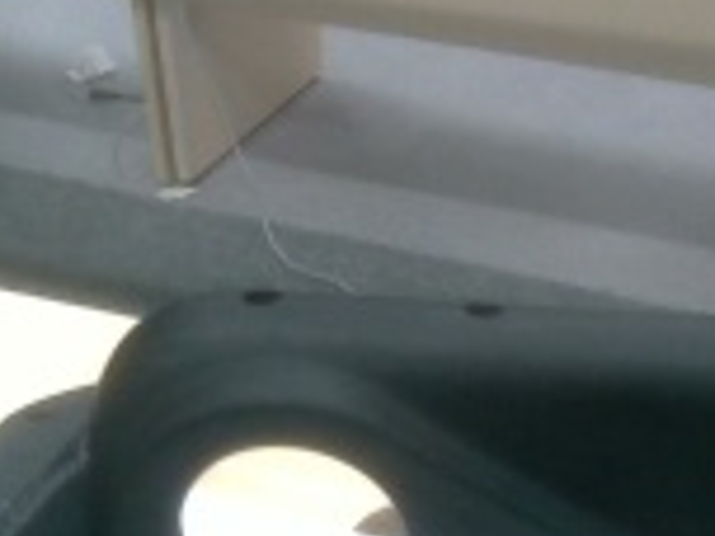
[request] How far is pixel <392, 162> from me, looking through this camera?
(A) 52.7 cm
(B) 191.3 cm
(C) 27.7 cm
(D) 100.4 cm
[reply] (B)
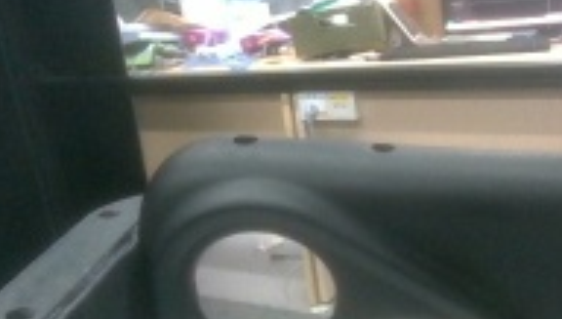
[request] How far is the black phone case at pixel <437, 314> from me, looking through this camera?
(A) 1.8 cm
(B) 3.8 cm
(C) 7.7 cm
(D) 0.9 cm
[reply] (C)
